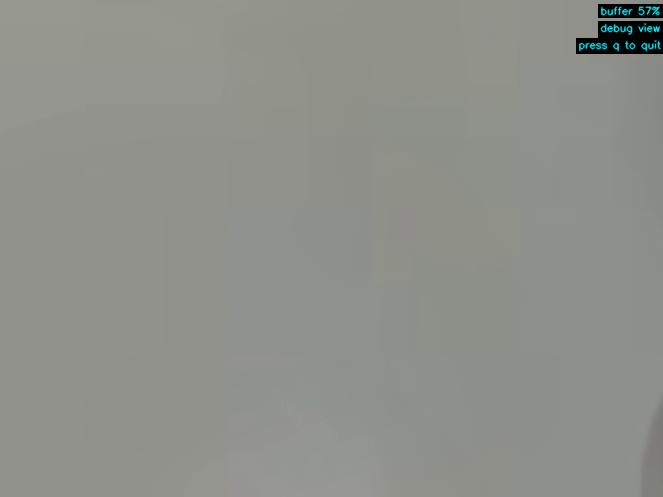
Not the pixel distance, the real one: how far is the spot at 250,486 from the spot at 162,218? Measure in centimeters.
About 9.0 cm
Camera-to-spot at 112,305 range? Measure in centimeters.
About 46.0 cm
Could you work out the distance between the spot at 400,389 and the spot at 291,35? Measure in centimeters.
About 10.9 cm
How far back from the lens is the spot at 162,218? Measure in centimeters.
About 44.7 cm
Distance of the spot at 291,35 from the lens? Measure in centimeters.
About 41.5 cm
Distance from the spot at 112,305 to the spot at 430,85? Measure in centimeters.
About 13.7 cm
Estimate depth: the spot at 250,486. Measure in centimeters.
About 43.7 cm
